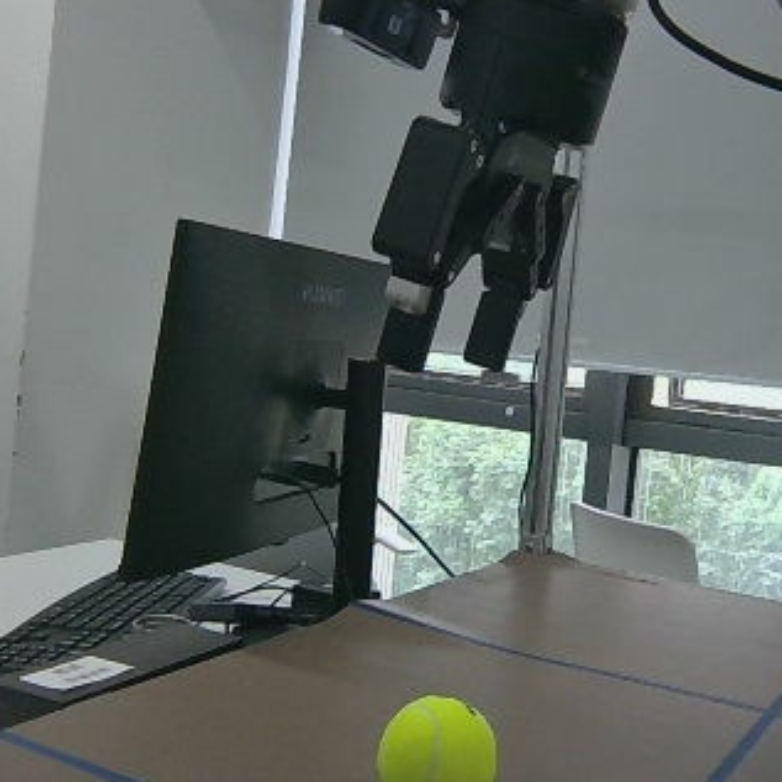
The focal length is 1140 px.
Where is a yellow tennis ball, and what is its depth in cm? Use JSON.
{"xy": [440, 746], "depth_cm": 63.6}
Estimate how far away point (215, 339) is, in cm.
103.2
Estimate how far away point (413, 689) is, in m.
0.868
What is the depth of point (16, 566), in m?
1.497
